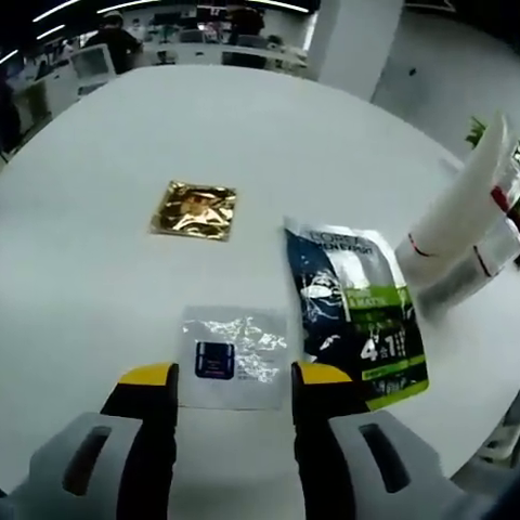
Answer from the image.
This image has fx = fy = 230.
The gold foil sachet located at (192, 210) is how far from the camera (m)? 0.187
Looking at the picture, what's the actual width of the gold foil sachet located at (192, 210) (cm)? 6.3
